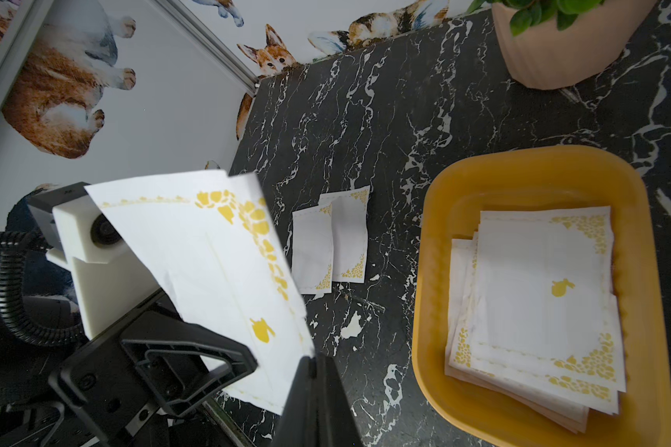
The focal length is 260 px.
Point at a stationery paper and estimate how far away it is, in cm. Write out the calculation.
Pixel: (312, 220)
Edges: (311, 294), (313, 207)
Span in pixels = √((313 − 311)² + (294 − 207)²) = 87 px
True span ≈ 14.3 cm
Depth = focal length × true span / span in pixels = 260 × 14.3 / 87 = 42.7 cm
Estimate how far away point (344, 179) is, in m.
0.465
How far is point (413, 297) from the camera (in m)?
0.338
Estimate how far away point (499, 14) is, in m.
0.262
